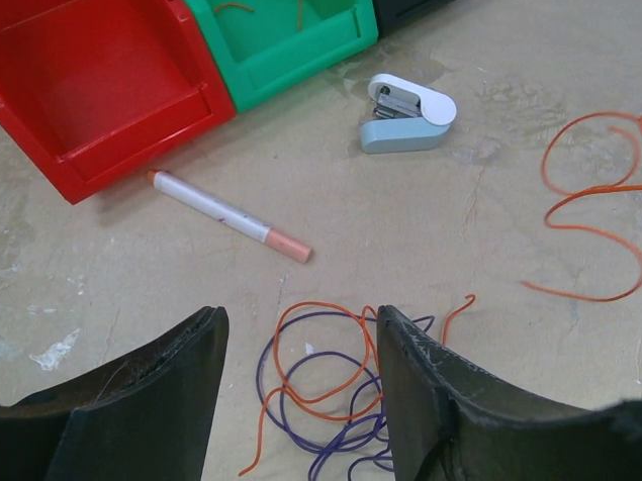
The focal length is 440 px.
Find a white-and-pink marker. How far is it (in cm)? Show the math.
Pixel: (166, 183)
Edge pixels: (148, 174), (309, 256)
Size in the image = √((309 − 148)² + (256 − 174)²) = 181 px
Actual size ≈ 12.3 cm
Distance = focal length × actual size / size in the image = 440 × 12.3 / 181 = 29.9 cm
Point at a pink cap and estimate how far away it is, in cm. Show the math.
Pixel: (282, 243)
Edge pixels: (267, 235), (308, 256)
Size in the image = √((308 − 267)² + (256 − 235)²) = 46 px
Actual size ≈ 3.1 cm
Distance = focal length × actual size / size in the image = 440 × 3.1 / 46 = 29.7 cm
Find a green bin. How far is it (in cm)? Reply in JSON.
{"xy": [270, 54], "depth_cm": 28.6}
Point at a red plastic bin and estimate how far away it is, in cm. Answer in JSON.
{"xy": [91, 69], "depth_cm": 32.0}
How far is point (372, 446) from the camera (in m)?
0.27
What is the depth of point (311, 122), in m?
0.33
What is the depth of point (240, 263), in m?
0.29
